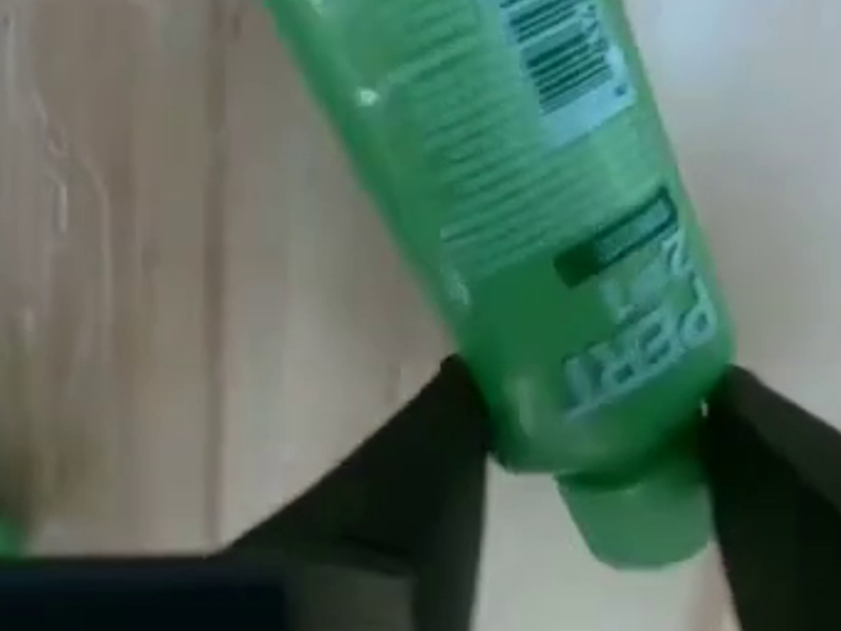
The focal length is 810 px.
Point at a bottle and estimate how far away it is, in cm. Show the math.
Position in the image: (483, 159)
Edges: (389, 227), (650, 91)
Size in the image = √((650 − 389)² + (227 − 91)²) = 294 px
Physical size ≈ 3.3 cm
Depth = focal length × physical size / size in the image = 810 × 3.3 / 294 = 9.1 cm
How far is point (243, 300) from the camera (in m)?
0.114
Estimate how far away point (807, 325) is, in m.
0.121
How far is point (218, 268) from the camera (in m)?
0.112
